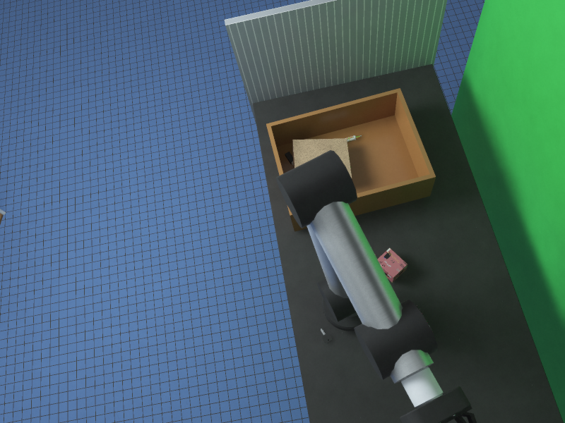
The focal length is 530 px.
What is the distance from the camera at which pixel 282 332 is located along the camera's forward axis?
2281 millimetres

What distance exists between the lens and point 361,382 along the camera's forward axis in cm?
134.3

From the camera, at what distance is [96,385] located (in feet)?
7.515

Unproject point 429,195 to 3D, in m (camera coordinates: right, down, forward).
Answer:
(0.419, -0.045, 1.516)

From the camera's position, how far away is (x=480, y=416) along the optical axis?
1.279m

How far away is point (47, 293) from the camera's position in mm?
2490

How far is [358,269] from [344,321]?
0.442 meters

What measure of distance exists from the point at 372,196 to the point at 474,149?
61.2cm

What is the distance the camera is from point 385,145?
1.599 m

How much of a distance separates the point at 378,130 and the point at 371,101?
0.116m

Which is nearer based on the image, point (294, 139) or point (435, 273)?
point (435, 273)

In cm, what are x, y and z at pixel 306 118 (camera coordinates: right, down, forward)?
(6.9, -26.9, 154.5)

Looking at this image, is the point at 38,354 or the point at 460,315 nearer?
the point at 460,315

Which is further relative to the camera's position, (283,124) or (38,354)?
(38,354)

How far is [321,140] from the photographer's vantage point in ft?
5.138

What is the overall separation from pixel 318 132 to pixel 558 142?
26.08 inches

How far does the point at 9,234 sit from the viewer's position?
2.643 metres

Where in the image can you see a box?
[392, 264]
